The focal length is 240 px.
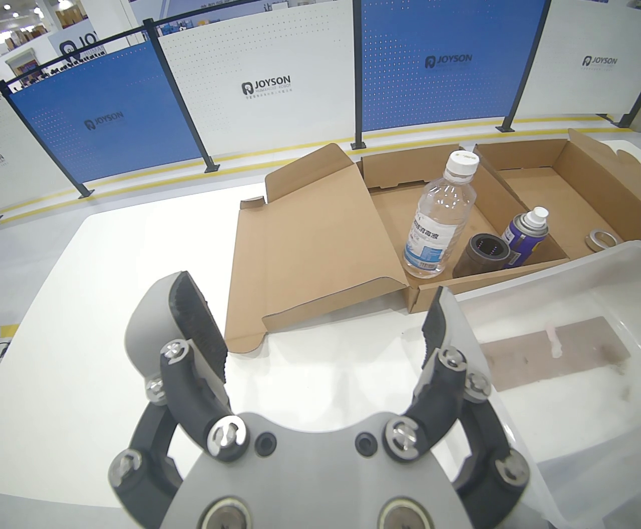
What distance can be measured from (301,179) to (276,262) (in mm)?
203

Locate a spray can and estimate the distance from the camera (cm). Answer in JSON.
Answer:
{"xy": [525, 232], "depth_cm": 28.9}

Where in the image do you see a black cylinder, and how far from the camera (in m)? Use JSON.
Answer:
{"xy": [487, 253], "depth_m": 0.327}

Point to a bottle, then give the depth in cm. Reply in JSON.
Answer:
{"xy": [437, 221], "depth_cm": 28.9}

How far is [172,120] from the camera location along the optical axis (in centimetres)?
203.8

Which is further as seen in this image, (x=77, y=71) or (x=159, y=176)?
(x=159, y=176)

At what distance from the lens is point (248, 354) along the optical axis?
339 millimetres

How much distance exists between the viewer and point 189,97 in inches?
75.69

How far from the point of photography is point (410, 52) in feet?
5.795

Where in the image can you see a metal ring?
(601, 240)

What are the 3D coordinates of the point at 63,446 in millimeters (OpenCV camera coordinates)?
(-339, 232, 287)

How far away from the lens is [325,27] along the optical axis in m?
1.638

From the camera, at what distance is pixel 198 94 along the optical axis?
1911 millimetres

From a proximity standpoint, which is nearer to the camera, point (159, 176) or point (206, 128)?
point (206, 128)

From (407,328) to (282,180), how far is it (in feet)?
1.236

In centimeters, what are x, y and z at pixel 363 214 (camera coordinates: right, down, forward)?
(8.0, -9.7, 39.0)

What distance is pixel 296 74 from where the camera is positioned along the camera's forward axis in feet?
6.093

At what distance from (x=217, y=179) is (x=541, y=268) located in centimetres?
251.0

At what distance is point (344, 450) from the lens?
5.7cm

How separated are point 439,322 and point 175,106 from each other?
8.719 ft
